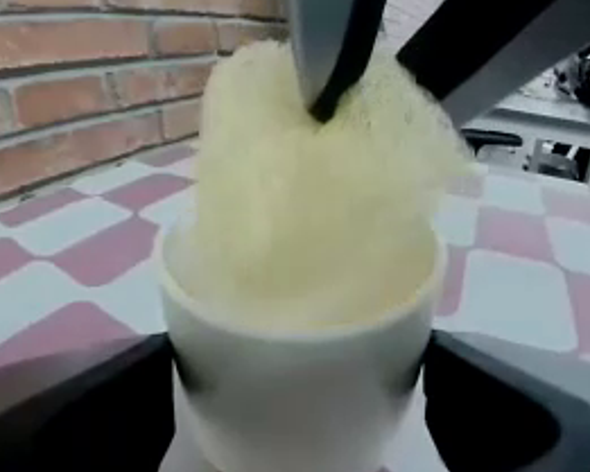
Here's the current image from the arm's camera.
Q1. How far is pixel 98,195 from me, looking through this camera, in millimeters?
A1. About 329 millimeters.

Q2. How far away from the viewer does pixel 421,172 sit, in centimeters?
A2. About 7.0 centimeters.

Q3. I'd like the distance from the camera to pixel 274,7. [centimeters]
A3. Depth: 56.6 centimeters.

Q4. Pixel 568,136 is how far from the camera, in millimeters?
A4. That's 828 millimeters.

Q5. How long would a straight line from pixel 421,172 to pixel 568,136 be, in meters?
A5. I'd say 1.131 meters.

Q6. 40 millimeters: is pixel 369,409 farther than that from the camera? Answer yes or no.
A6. yes

